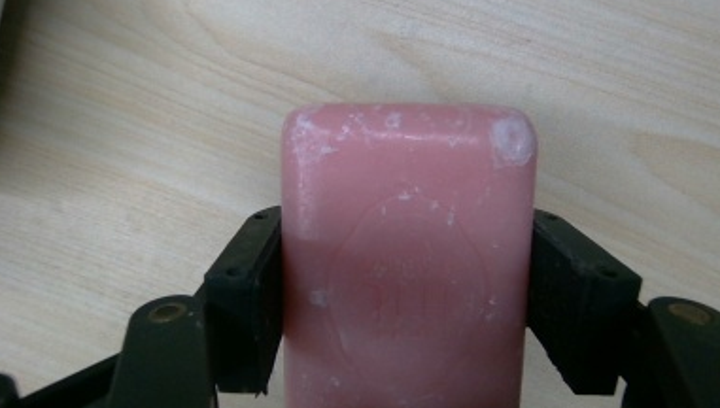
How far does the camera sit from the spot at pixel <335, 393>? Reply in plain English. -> Close to 8.3 cm.
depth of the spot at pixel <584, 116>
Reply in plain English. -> I'd estimate 12.7 cm.
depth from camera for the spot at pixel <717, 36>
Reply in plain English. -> The camera is 12.3 cm from the spot at pixel <717, 36>.
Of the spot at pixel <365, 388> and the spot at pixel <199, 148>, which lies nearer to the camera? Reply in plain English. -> I'd say the spot at pixel <365, 388>.
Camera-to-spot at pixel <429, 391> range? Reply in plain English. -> Depth: 8.2 cm.
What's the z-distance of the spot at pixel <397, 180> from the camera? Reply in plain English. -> Its depth is about 7.7 cm.
